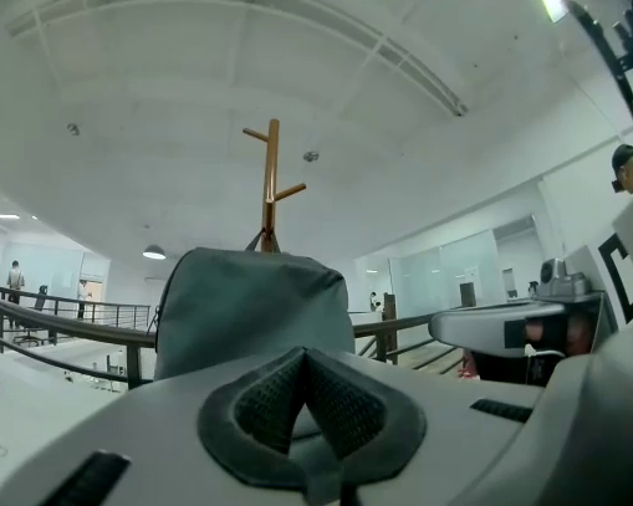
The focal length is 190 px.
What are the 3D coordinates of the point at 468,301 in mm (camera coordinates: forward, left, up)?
(2109, -2030, -632)

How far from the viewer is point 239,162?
126.11 inches

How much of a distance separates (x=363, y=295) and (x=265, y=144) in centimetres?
384.8

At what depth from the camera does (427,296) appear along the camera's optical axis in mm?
4679

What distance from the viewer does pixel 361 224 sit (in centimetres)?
408.2

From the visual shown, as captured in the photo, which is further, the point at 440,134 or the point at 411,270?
the point at 411,270

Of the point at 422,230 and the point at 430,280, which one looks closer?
the point at 422,230

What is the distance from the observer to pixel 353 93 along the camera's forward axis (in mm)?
2118

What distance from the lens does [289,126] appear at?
2592mm

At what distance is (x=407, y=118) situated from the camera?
246.4 cm

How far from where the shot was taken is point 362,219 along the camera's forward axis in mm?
4043

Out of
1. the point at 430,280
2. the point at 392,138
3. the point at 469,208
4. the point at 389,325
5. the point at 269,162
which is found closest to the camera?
the point at 269,162

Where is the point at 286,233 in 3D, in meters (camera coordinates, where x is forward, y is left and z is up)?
(6.208, 0.994, 0.671)

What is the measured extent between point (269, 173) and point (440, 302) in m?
5.287

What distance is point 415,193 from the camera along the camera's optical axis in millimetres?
2846

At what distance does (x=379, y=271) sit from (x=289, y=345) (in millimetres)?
5795

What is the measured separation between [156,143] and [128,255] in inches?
186.45
